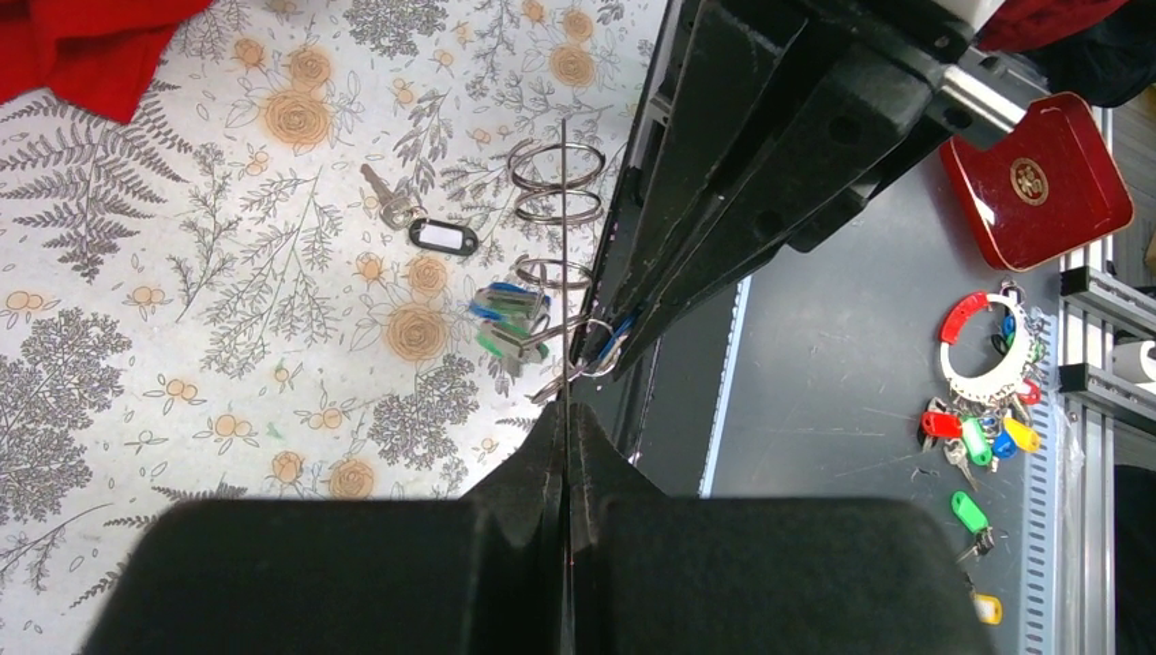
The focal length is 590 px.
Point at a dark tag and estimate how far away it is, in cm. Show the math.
Position in the image: (442, 236)
Edge pixels: (408, 229), (478, 245)
Span in pixels = √((478 - 408)² + (245 - 229)²) = 72 px
True span ≈ 5.1 cm
Distance from the camera = focal length × true span / span in pixels = 590 × 5.1 / 72 = 41.8 cm
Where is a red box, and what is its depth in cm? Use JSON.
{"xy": [1042, 184], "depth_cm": 65.4}
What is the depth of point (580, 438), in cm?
11.5
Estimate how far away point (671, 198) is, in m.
0.163
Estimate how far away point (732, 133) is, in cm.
14.2
